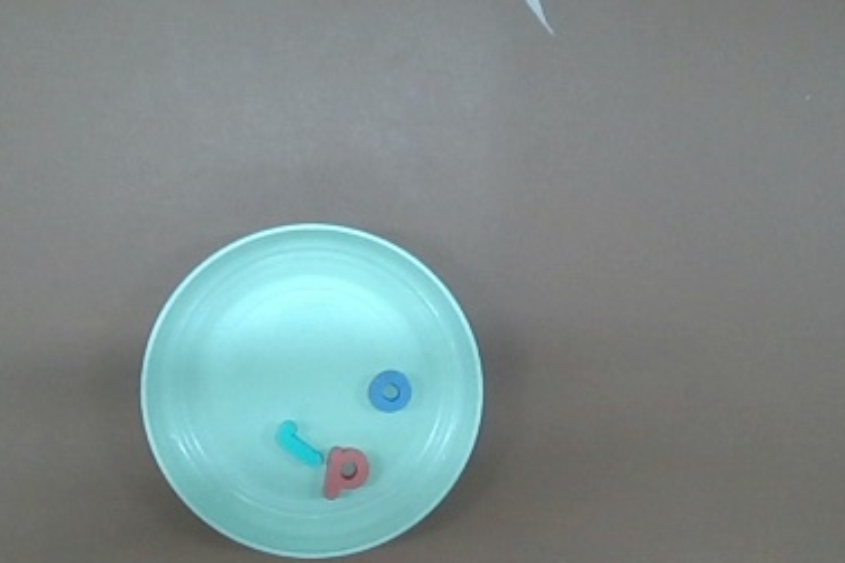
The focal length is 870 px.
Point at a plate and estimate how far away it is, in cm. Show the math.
Position in the image: (314, 380)
Opposite edges: (141, 392), (481, 392)
Apparent size = 481 - 141 = 340 px
True size ≈ 19.7 cm
Depth = focal length * true size / apparent size = 870 * 19.7 / 340 = 50.4 cm
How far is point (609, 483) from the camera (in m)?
0.545
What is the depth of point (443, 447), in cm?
52.2
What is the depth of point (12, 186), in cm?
50.4
